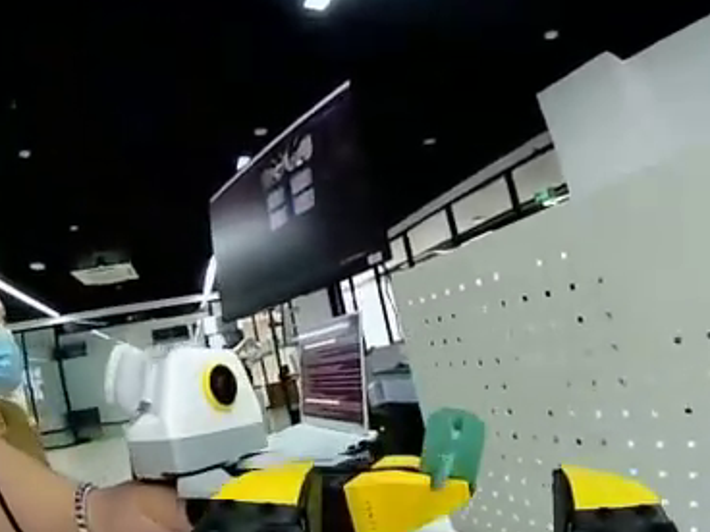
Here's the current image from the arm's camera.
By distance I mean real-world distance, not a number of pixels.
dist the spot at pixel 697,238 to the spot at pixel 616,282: 7.0 cm.
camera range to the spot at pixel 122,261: 502.5 cm.
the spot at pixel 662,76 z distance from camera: 190.4 cm.
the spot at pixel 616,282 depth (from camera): 24.1 cm.
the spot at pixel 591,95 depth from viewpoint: 240.2 cm.
